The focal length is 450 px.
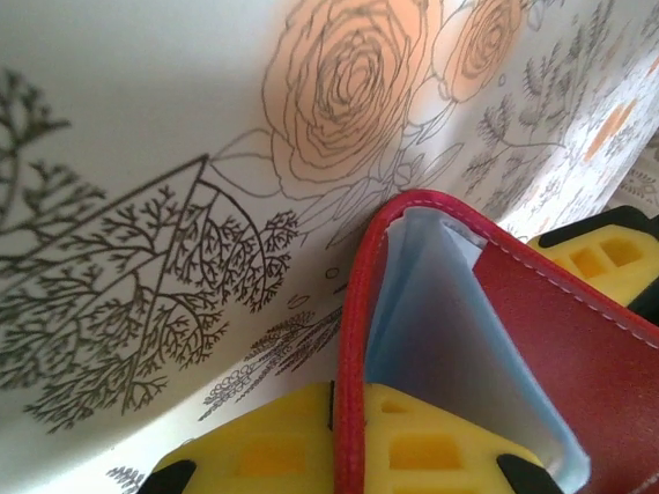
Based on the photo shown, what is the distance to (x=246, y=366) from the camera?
0.329 ft

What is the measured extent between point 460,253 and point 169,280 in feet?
0.21

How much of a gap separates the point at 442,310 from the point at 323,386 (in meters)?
0.03

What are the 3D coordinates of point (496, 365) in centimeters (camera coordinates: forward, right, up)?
(8.8, 3.3, -2.3)

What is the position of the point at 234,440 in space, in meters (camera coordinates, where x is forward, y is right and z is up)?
(0.069, -0.015, -0.030)

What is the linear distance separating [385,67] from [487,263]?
0.178 ft

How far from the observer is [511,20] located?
9.9 cm

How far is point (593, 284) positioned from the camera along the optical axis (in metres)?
0.14

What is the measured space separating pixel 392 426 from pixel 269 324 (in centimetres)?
3.6

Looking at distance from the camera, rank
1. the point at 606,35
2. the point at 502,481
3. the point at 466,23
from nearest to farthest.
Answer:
the point at 502,481 → the point at 466,23 → the point at 606,35

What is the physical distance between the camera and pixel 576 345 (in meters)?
0.10

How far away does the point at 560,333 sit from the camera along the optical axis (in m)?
0.10

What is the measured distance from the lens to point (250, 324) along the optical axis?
91 mm

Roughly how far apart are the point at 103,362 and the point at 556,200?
0.28 m

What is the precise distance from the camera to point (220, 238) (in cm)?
7.0

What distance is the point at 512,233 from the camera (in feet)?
0.77

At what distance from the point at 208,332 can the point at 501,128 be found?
0.10 meters

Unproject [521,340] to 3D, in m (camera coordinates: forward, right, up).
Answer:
(0.109, 0.047, -0.023)

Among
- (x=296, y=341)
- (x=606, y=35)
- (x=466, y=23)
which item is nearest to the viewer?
(x=466, y=23)

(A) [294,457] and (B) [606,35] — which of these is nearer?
(A) [294,457]

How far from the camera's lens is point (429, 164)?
0.11 metres

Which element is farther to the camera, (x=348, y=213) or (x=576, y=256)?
(x=576, y=256)

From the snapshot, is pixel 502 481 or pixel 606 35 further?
pixel 606 35
